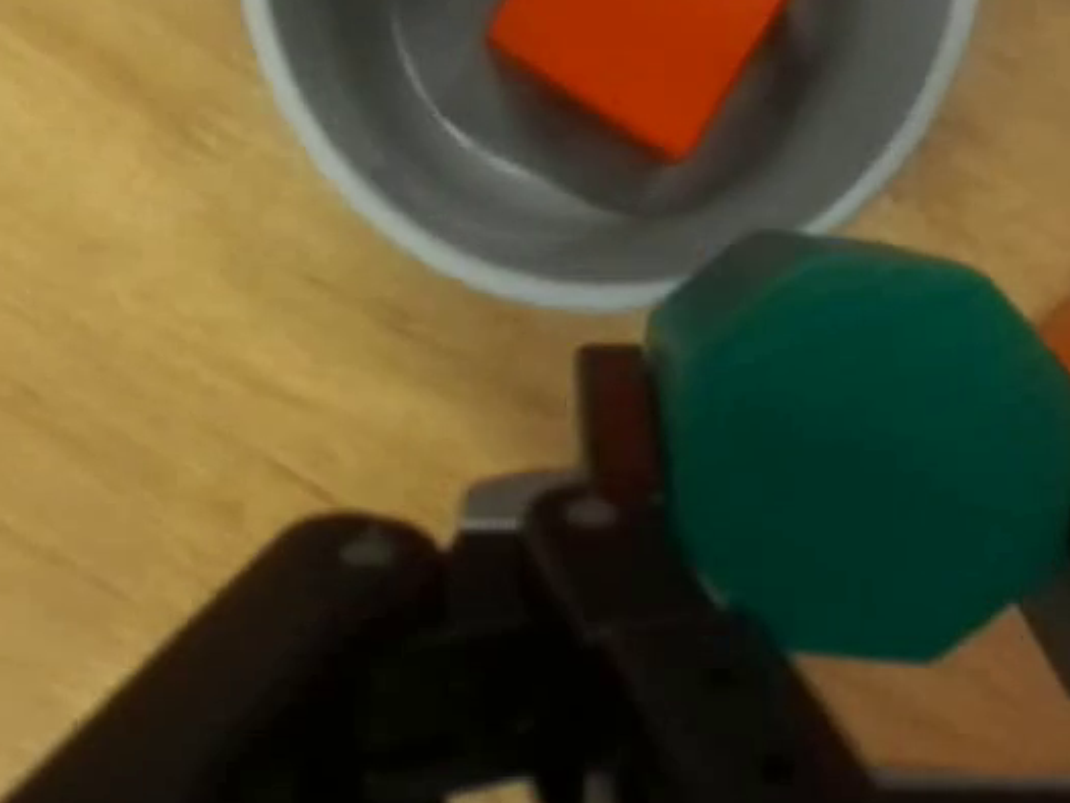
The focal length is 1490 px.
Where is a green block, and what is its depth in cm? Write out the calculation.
Position in the image: (873, 406)
Edges: (836, 655), (882, 248)
Size in the image = √((882 - 836)² + (655 - 248)²) = 410 px
Physical size ≈ 3.8 cm
Distance from the camera = focal length · physical size / size in the image = 1490 · 3.8 / 410 = 13.8 cm
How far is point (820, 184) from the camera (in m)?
0.18
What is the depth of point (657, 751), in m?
0.09
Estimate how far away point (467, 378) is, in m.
0.23
